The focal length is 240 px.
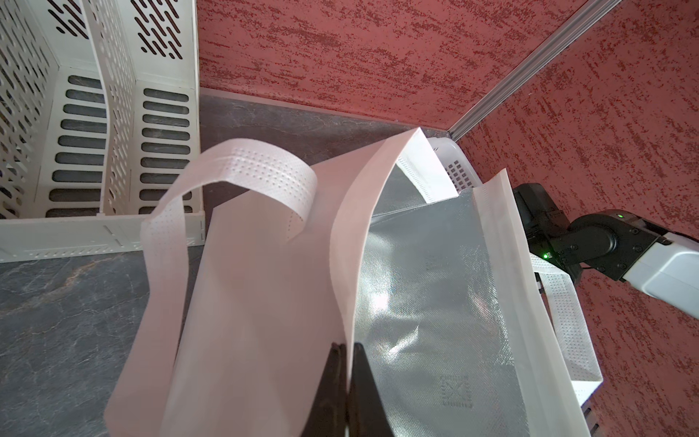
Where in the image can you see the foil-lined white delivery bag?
[434,283]

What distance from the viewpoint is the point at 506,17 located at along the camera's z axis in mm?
490

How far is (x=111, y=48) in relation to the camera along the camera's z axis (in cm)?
26.2

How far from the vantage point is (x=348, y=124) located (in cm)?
56.2

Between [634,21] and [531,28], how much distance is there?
169mm

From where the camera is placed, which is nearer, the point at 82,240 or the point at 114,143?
the point at 82,240

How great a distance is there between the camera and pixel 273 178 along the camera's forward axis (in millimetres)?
106

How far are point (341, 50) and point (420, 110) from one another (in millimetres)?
307

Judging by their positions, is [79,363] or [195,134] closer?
[79,363]

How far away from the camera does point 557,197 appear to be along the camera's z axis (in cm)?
59.7

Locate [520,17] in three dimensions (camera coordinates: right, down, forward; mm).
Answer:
(353, -380, 499)

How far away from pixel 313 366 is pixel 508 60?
76.8 centimetres

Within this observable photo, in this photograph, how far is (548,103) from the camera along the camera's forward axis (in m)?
0.60

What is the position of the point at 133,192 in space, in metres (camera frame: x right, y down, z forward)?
(-0.273, -0.029, 0.315)

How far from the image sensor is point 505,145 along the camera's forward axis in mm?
689

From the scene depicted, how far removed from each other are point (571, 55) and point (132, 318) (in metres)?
0.92

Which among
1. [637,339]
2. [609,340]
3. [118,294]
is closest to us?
[118,294]

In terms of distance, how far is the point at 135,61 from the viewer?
1.146 feet
